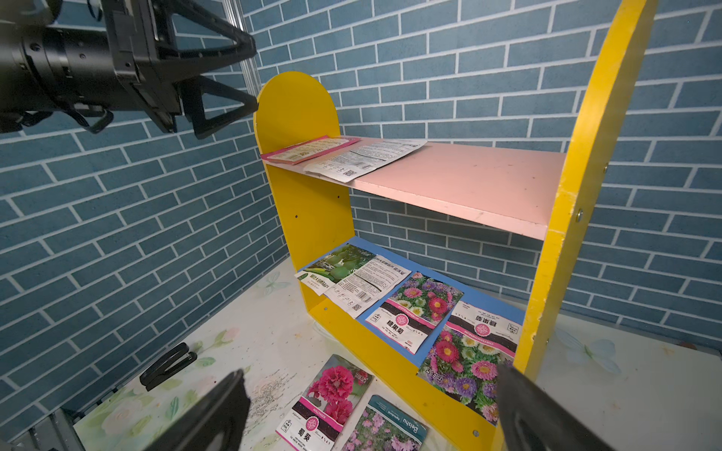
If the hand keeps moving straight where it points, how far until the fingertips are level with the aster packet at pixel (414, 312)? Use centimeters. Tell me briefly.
About 31.1 cm.

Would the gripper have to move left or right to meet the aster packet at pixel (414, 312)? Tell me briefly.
Going by the photo, right.

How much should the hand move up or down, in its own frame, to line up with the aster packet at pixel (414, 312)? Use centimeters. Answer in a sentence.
Go 25.5 cm down.

